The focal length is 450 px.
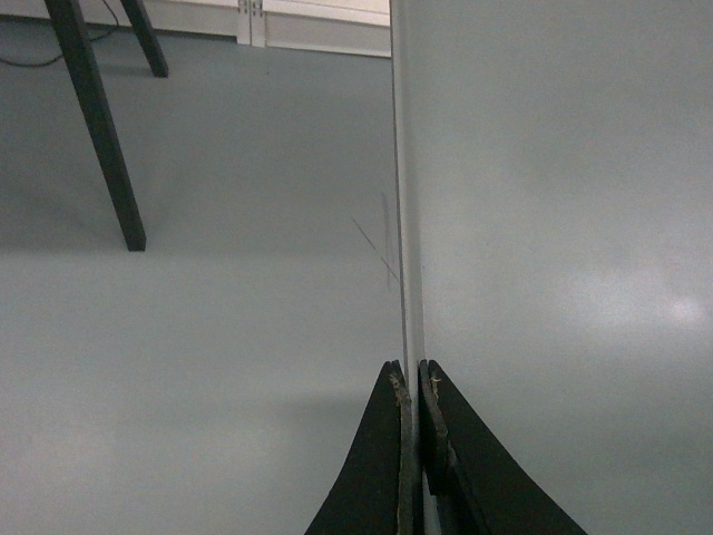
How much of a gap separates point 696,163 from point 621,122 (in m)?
0.03

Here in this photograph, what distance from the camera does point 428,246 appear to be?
114 mm

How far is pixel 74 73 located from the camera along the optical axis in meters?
0.74

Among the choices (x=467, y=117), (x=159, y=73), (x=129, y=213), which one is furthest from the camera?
(x=159, y=73)

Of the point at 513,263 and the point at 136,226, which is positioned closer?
the point at 513,263

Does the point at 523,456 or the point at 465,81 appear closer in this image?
the point at 523,456

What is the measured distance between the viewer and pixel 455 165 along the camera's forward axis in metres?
0.12

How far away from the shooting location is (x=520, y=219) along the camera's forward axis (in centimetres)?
12.2

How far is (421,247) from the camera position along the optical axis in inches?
4.50

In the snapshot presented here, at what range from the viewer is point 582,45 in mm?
149

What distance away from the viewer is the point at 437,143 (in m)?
0.12

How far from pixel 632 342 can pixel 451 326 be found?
0.05m

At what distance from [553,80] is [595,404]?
0.324 feet

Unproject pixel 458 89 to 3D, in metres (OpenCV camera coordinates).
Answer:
(0.026, -0.053, 0.129)

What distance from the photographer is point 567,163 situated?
0.431 feet

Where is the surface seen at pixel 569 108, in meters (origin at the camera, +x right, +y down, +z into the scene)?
(0.062, -0.052, 0.139)

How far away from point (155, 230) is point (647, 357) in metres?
1.10
